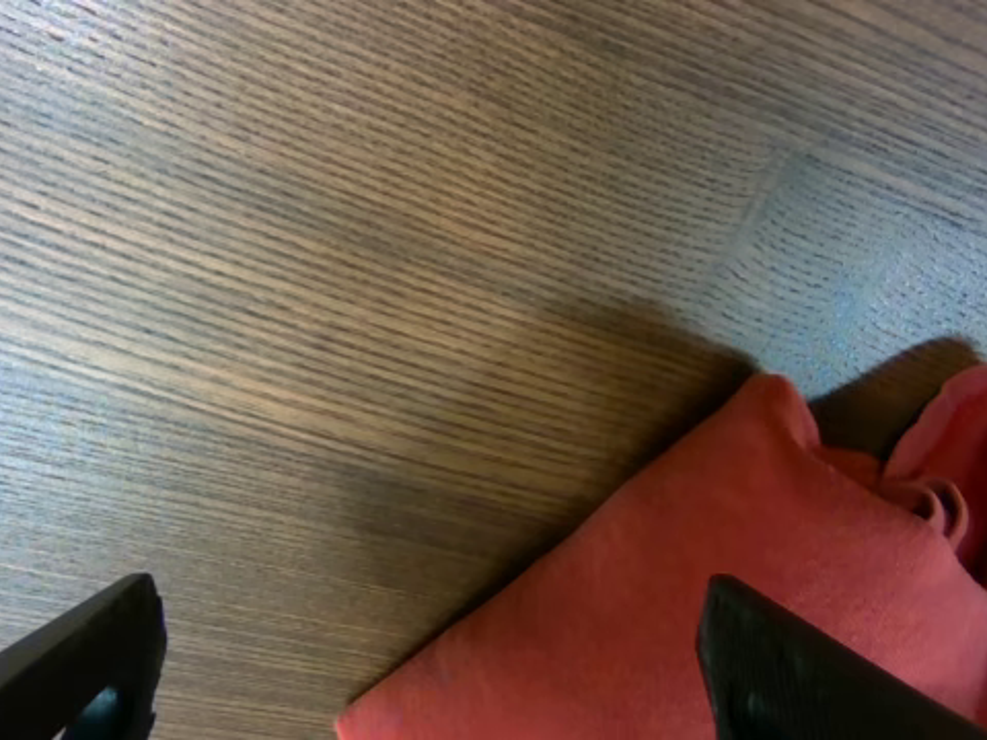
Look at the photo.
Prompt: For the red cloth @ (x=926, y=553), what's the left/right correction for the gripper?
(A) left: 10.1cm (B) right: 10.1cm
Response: B

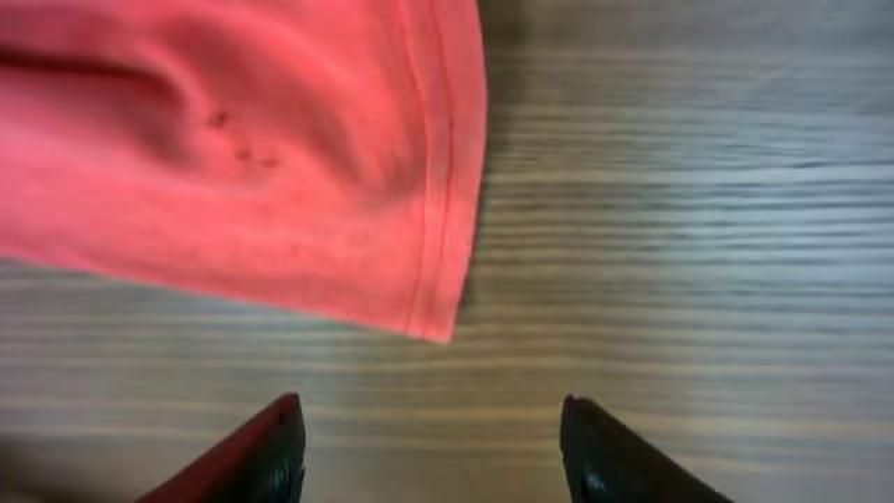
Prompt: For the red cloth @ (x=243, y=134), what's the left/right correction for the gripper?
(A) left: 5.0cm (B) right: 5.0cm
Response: A

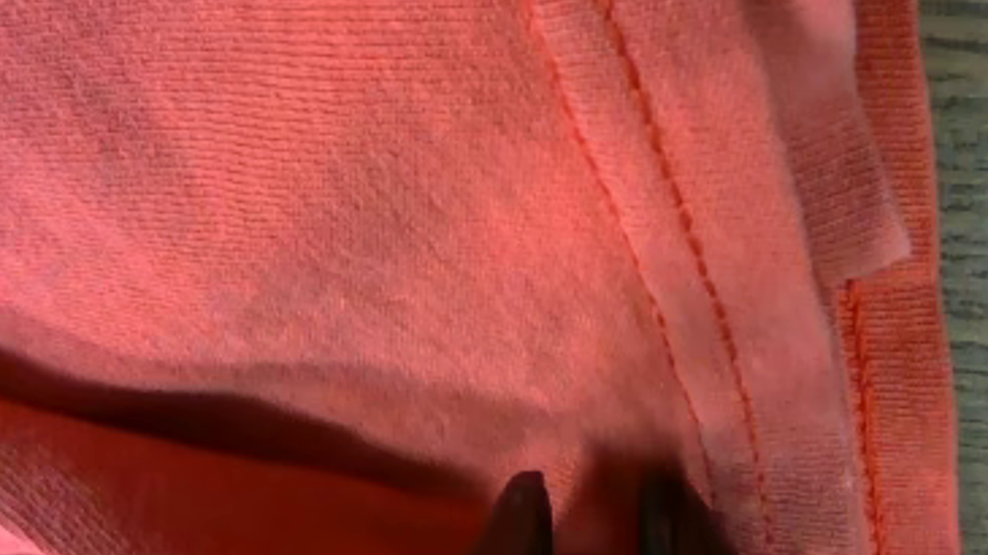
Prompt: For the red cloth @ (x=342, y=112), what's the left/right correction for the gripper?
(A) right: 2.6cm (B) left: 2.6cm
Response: B

